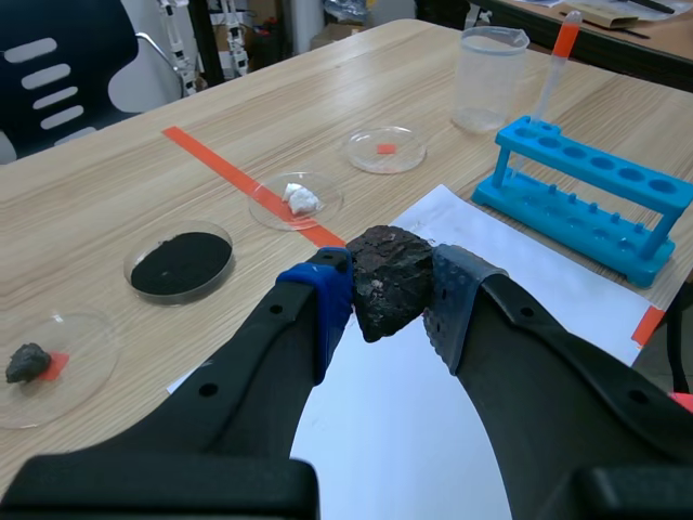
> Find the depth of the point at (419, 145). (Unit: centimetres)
48.3 cm.
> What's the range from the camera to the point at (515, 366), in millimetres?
94 mm.
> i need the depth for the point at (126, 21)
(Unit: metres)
1.018 m.
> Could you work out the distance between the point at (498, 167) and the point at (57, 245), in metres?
0.407 m.
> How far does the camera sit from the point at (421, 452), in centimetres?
25.0 cm.
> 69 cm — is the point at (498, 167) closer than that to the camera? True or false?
True.
